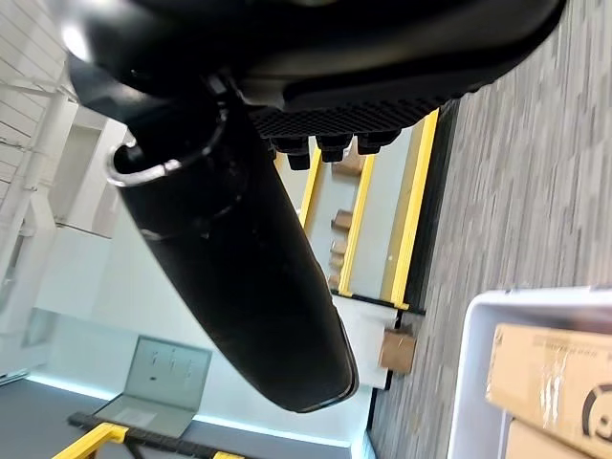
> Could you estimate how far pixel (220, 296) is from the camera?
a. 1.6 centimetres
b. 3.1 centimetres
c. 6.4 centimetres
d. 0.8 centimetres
c
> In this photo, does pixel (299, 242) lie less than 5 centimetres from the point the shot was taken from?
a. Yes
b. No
b
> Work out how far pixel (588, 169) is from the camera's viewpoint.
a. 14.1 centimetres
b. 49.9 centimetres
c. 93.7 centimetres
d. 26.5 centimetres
c
